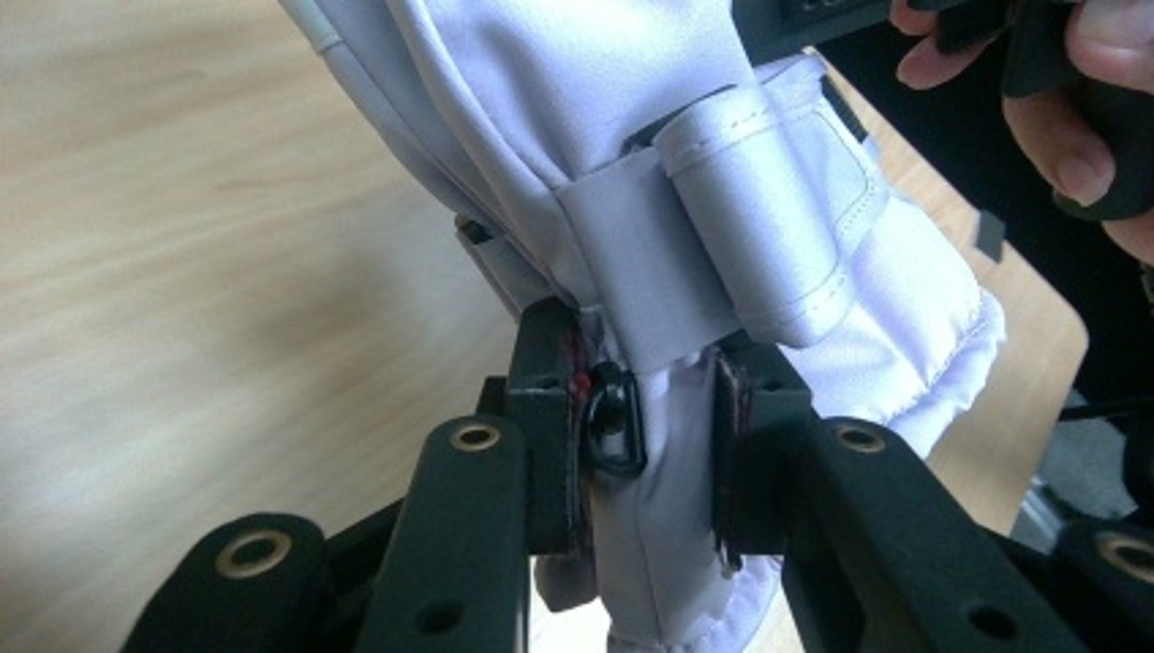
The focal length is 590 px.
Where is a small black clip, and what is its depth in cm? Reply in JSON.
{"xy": [611, 417], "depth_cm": 8.7}
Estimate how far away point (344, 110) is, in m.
0.273
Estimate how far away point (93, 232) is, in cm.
21.1
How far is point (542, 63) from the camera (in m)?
0.075
